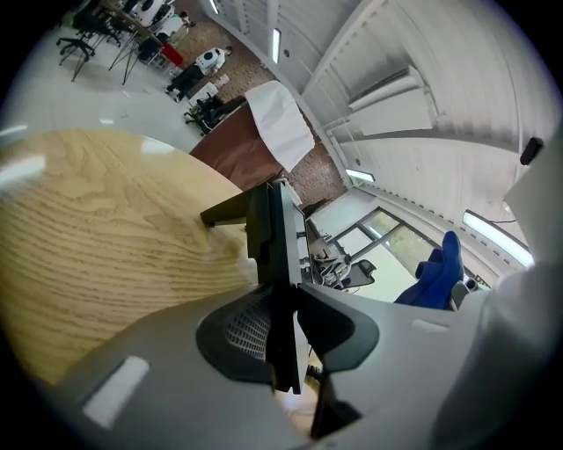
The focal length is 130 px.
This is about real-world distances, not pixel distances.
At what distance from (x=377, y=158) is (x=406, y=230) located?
1.80m

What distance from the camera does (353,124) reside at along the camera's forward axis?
2.24 m

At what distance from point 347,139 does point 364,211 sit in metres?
2.03

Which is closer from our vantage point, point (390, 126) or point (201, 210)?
point (201, 210)

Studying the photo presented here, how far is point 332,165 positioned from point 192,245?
461.2cm

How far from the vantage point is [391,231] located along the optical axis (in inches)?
101.80

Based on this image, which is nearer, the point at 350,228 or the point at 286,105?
the point at 286,105

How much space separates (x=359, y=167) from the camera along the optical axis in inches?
134.68

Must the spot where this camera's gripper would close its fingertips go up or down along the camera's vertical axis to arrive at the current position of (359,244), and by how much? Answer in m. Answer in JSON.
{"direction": "down", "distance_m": 0.568}

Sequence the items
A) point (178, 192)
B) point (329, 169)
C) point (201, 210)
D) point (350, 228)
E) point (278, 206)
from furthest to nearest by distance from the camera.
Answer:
point (329, 169) → point (350, 228) → point (201, 210) → point (178, 192) → point (278, 206)

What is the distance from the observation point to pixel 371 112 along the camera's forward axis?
4.889 ft

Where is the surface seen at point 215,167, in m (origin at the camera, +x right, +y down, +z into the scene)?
(-0.350, -0.275, 0.624)

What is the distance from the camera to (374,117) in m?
1.53

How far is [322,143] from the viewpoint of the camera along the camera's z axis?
3686 millimetres

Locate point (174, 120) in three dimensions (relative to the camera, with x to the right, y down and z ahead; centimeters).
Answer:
(-178.1, -163.4, 150.1)

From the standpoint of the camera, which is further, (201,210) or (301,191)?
(301,191)

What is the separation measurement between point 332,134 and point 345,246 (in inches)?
124.58

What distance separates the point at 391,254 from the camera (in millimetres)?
2343

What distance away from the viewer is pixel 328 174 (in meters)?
4.13

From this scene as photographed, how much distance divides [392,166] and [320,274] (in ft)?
8.98

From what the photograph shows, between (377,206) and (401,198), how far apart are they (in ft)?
2.72

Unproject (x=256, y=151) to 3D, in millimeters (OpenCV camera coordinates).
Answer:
(-136, -349, 626)

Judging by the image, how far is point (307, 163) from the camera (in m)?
3.93

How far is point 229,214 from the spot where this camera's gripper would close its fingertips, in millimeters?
92

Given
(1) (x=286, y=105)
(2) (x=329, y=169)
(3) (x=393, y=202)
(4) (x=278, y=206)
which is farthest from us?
(2) (x=329, y=169)

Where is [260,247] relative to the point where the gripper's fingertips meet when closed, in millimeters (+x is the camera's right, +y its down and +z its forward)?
(-27, -30, 0)

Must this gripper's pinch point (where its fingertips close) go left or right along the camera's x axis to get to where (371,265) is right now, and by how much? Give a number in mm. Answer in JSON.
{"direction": "right", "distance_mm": 1141}
